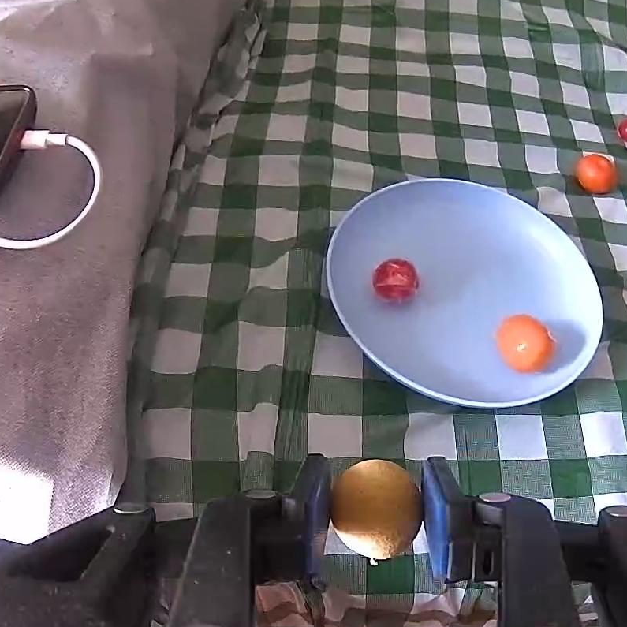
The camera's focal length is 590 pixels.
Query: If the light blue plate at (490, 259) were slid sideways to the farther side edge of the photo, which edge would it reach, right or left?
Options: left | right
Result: left
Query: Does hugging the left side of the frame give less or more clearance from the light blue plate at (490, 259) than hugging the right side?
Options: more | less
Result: more
